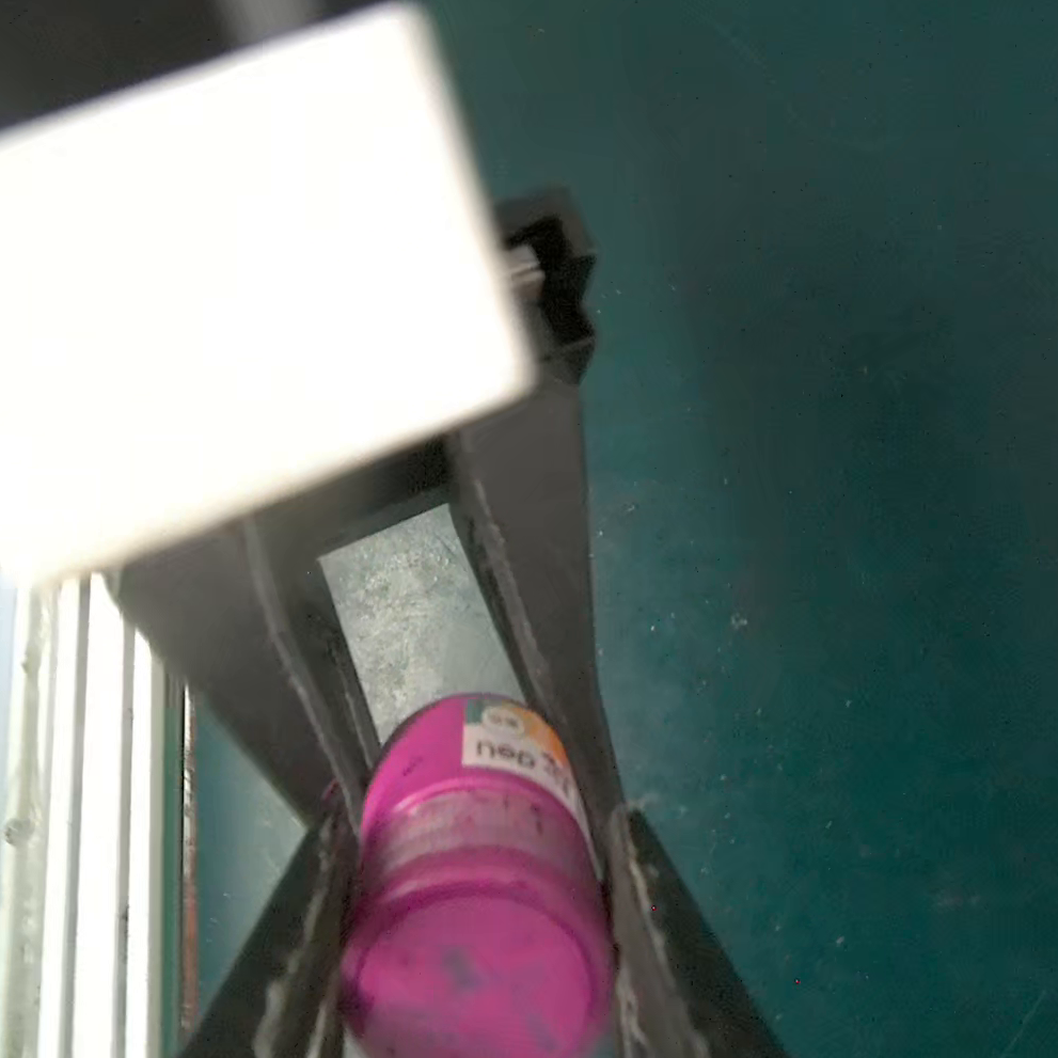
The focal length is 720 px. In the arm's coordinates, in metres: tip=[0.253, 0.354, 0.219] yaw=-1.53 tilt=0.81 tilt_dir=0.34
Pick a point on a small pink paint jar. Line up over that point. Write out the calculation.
Small pink paint jar: pixel (474, 947)
Where the gripper would land: (466, 855)
Error right in the image: about 0.005 m
Error up in the image: about -0.006 m
Image right, in the arm's axes = (cos(yaw), sin(yaw)) = (cos(-1.53), sin(-1.53)) = (0.041, -0.999)
Image up, in the arm's axes = (-sin(yaw), cos(yaw)) = (0.999, 0.041)
Move = error right * image right + error up * image up = 0.005 * (0.041, -0.999) + (-0.006) * (0.999, 0.041) = (-0.006, -0.005) m
New position = tip + move = (0.253, 0.354) + (-0.006, -0.005) = (0.247, 0.349) m
Distance to move = sqrt((-0.006)^2 + (-0.005)^2) = 0.008 m
Lined up to begin with (within 0.02 m)? 0.008 < 0.02, so yes
